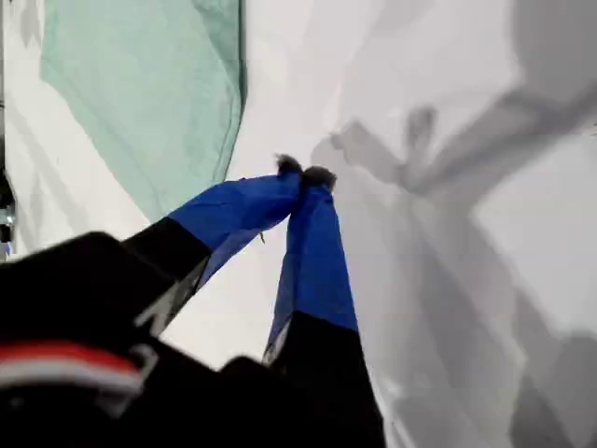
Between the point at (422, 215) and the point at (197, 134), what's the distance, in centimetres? around 14.2 centimetres
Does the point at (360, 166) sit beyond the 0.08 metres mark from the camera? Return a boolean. true
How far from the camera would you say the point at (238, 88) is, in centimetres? around 22.8 centimetres
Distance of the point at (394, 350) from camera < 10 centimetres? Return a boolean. false
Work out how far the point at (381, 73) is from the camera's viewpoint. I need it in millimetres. around 170 millimetres
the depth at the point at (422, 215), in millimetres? around 170 millimetres
